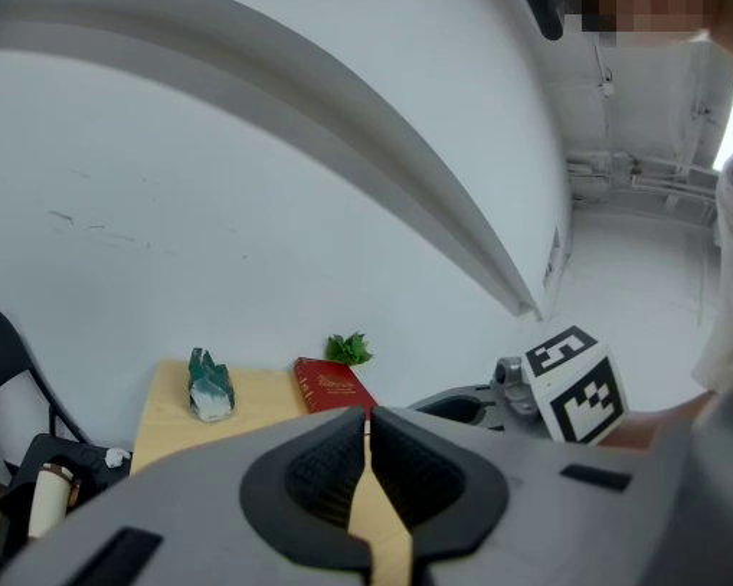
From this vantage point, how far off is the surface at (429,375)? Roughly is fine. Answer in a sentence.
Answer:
The z-distance from the camera to the surface at (429,375) is 45 in.
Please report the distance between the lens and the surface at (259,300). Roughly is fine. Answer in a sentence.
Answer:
The surface at (259,300) appears at a camera distance of 21 in.
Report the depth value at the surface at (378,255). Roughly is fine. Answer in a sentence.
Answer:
The photo places the surface at (378,255) at a depth of 29 in.
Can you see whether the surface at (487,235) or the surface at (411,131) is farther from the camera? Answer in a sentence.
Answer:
Given the surface at (487,235) and the surface at (411,131), the farther one from the lens is the surface at (487,235).
